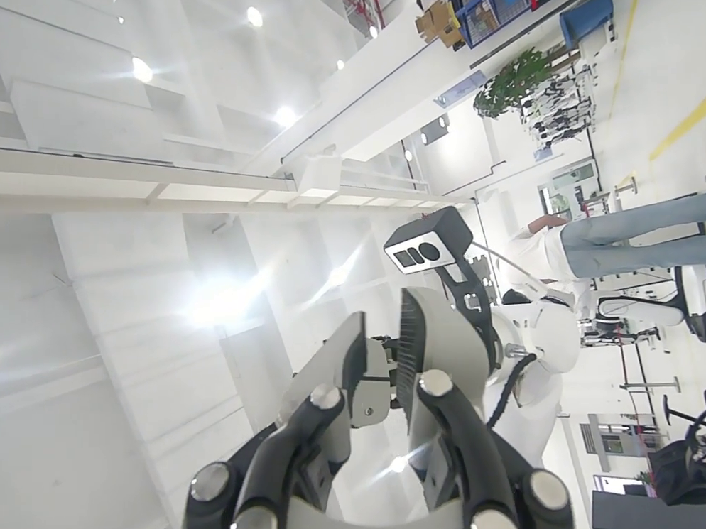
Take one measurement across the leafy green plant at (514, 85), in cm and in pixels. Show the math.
Real size ≈ 53.7 cm
Edge pixels: (500, 70), (524, 97)
Apparent size = √((524 − 500)² + (97 − 70)²) = 36 px
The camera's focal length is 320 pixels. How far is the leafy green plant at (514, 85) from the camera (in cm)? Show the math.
Distance = focal length × real size ÷ apparent size = 320 × 53.7 ÷ 36 = 477.3 cm
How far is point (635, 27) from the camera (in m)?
3.15
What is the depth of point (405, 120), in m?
5.19
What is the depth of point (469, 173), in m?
6.92
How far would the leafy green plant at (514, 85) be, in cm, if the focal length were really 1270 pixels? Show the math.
Distance = focal length × real size ÷ apparent size = 1270 × 53.7 ÷ 36 = 1894.4 cm
